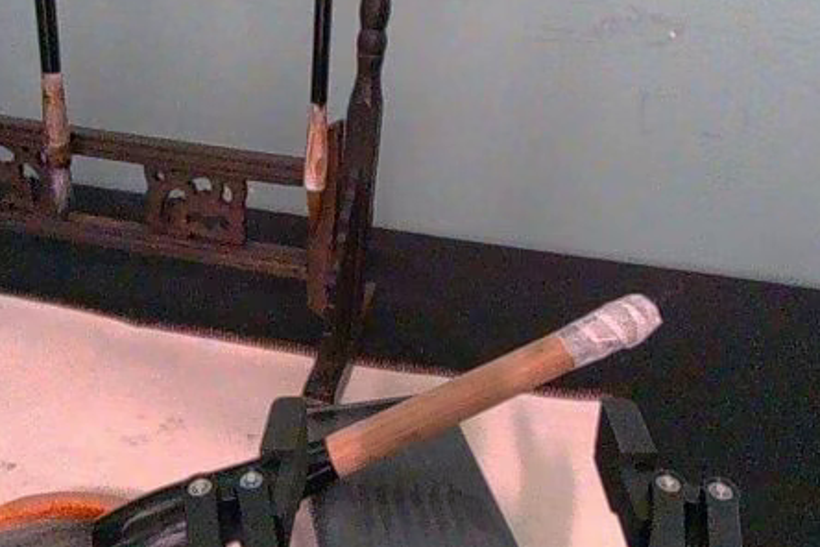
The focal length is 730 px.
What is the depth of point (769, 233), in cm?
47.9
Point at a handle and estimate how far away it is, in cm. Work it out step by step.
Pixel: (615, 328)
Edges: (331, 461), (655, 309)
Span in pixels = sqrt((655 - 331)**2 + (461 - 309)**2) = 358 px
True span ~ 11.4 cm
Depth = focal length * true span / span in pixels = 730 * 11.4 / 358 = 23.2 cm
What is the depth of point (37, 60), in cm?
50.3
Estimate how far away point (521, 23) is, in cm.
44.6
